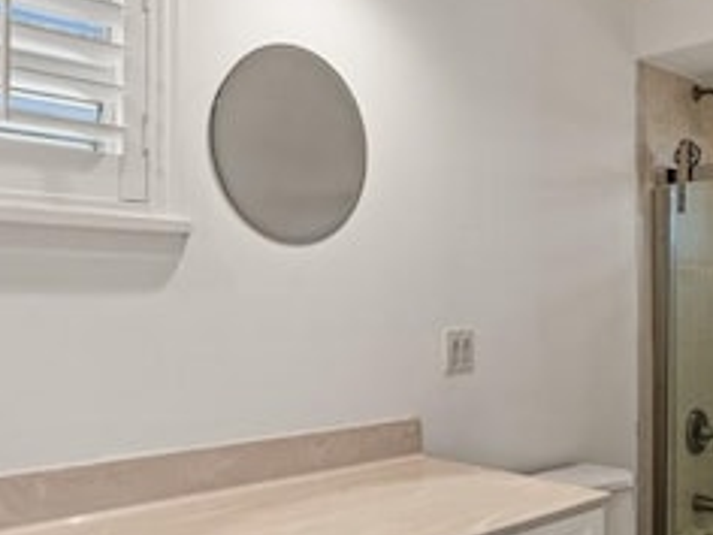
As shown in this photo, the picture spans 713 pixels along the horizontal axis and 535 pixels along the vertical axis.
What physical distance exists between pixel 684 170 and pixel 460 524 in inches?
79.1

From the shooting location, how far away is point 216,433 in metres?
1.75

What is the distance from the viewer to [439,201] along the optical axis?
228cm

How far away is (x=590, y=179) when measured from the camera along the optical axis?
2.80 meters

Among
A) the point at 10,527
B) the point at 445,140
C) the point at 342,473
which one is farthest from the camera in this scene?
the point at 445,140

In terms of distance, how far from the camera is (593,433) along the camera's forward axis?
2.79 m

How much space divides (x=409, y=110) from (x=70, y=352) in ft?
3.71

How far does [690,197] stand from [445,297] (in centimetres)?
129

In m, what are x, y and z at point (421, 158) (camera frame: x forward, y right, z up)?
(2.23, 0.17, 0.30)

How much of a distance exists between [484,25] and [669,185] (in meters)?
1.09

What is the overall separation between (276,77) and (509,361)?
1146 millimetres

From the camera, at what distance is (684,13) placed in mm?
2898

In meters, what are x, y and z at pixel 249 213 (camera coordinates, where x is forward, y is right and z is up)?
(1.82, -0.25, 0.13)

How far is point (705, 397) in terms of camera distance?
3032 millimetres

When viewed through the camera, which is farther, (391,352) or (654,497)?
(654,497)

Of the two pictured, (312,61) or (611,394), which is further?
(611,394)

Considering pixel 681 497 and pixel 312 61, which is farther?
pixel 681 497

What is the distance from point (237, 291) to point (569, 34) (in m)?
1.57

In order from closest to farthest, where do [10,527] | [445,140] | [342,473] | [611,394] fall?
[10,527] → [342,473] → [445,140] → [611,394]

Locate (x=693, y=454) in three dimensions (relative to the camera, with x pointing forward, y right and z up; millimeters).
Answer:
(3039, 1226, -686)

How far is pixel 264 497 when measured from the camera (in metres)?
1.72

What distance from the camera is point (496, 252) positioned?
2.45 meters

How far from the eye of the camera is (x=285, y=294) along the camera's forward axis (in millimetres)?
1894
